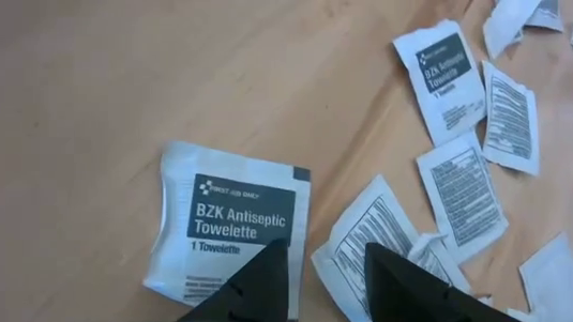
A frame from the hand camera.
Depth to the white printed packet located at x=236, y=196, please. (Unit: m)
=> Approximately 0.118 metres
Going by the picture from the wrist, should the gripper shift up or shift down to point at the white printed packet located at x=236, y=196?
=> Up
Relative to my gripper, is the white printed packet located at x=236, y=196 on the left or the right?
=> Left
